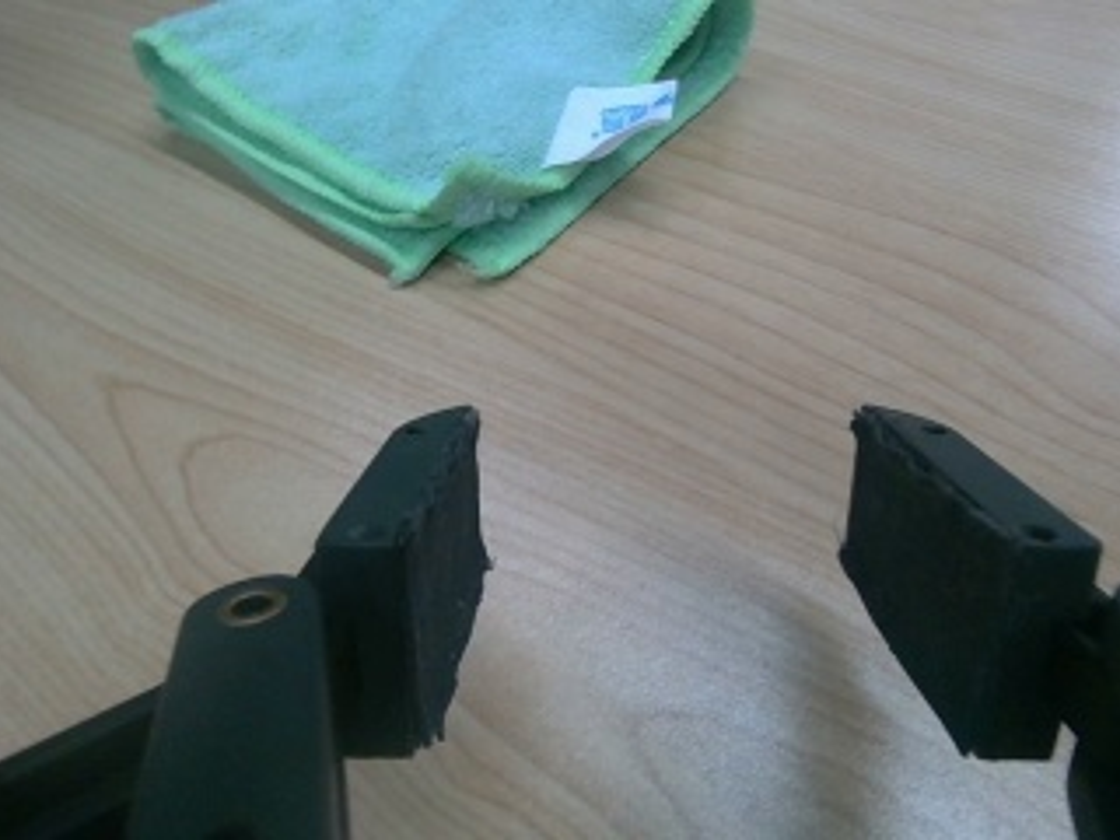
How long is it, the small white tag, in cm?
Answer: 2.6 centimetres
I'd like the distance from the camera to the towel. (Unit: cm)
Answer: 19.1 centimetres
